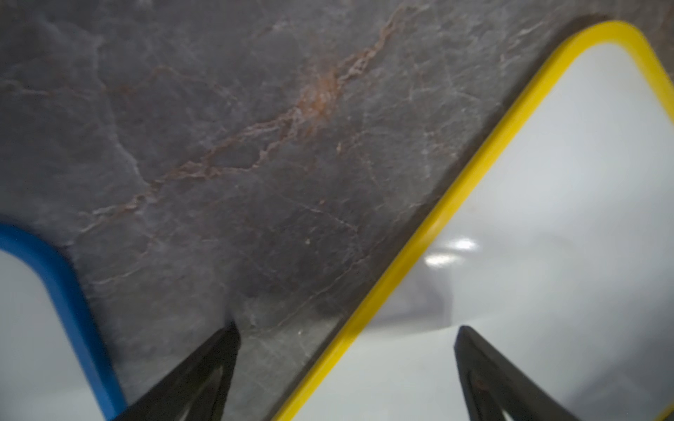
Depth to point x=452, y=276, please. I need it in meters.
0.101
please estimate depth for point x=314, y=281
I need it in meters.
0.094
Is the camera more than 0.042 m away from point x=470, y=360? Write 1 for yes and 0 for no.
1
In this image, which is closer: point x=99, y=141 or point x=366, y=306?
point x=99, y=141
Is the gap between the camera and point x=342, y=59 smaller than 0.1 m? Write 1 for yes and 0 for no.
1
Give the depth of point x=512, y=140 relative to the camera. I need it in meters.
0.086
